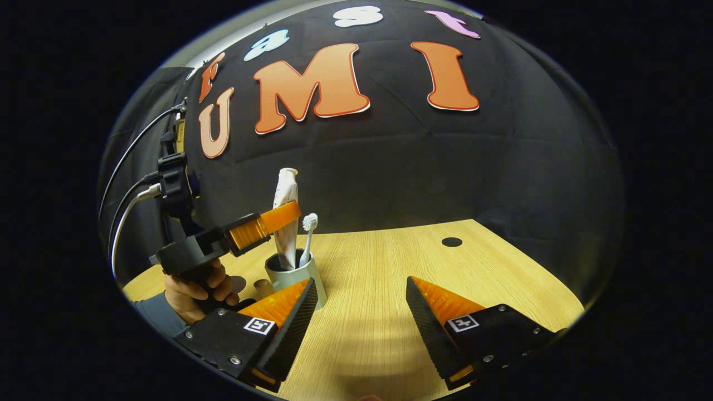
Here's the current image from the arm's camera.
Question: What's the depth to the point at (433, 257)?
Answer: about 12.7 in

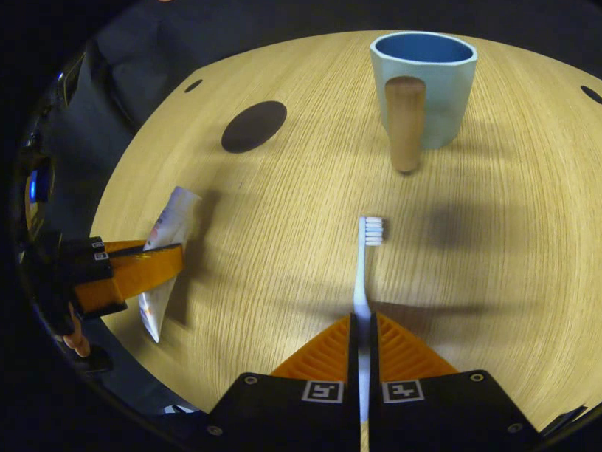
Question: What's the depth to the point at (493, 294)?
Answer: about 4.5 in

